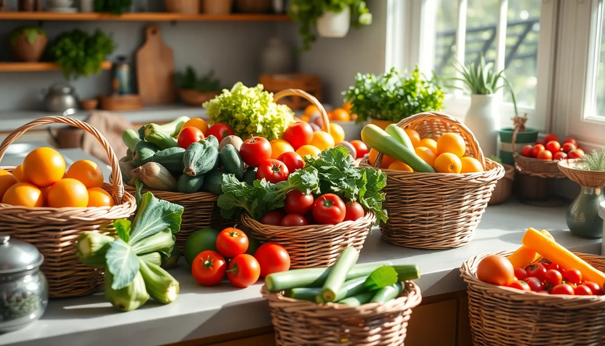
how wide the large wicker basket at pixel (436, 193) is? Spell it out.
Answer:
one foot
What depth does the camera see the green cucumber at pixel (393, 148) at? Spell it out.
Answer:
seven feet
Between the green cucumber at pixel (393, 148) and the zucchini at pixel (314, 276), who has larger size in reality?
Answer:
the zucchini
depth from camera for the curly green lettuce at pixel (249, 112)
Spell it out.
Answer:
seven feet
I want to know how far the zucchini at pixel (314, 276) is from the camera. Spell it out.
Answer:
six feet
